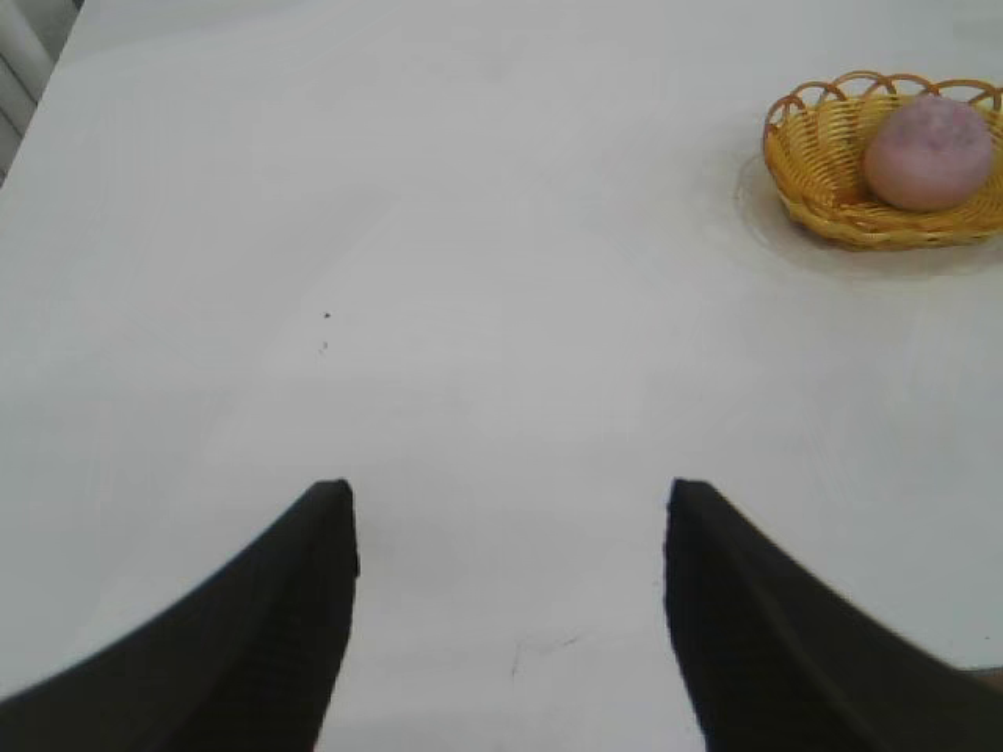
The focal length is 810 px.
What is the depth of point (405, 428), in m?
0.36
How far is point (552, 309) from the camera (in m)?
0.40
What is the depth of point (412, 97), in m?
0.51
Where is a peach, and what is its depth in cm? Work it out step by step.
Location: (928, 152)
Edge pixels: (927, 94), (927, 210)
Size in the image = 210 - 94 = 116 px
True size: about 5.8 cm
Depth = focal length * true size / size in the image = 810 * 5.8 / 116 = 40.5 cm
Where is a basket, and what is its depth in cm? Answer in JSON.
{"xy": [815, 195], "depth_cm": 42.3}
